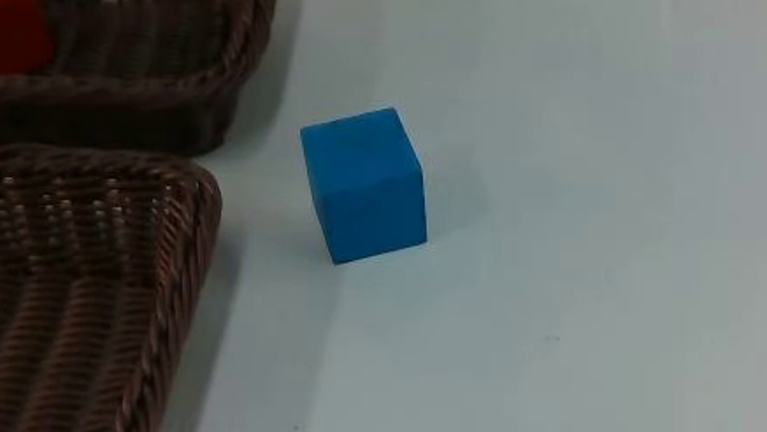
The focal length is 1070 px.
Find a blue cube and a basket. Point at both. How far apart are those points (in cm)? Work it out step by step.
Blue cube: pixel (364, 167), depth ≈ 49.6 cm
Basket: pixel (48, 267), depth ≈ 51.0 cm
Difference across the image ≈ 15.7 cm
Depth difference = 51.0 - 49.6 = 1.4 cm
Distance = sqrt(difference across the image^2 + depth difference^2) = sqrt(15.7^2 + 1.4^2) = 15.8 cm
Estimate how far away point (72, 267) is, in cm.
50.8
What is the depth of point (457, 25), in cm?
64.6
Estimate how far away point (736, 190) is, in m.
0.546
